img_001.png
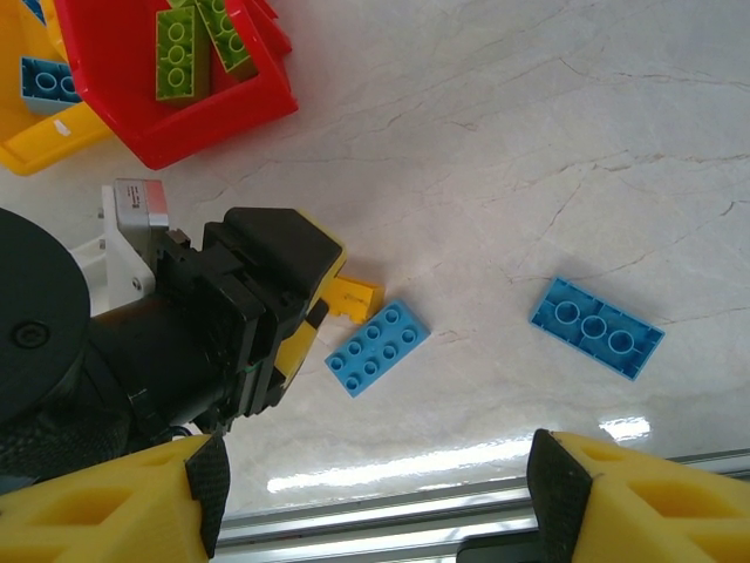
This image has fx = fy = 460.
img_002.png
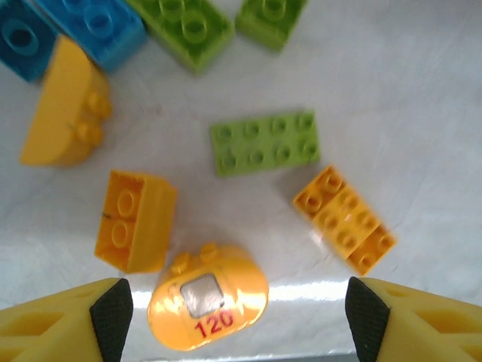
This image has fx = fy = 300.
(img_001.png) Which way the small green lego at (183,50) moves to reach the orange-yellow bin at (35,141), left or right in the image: left.
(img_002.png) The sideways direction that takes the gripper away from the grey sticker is right.
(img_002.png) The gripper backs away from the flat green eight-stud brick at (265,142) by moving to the left.
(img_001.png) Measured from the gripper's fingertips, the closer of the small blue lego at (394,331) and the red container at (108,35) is the small blue lego.
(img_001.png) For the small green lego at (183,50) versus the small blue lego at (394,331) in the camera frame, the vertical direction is up.
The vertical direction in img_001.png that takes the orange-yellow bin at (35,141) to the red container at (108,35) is up.
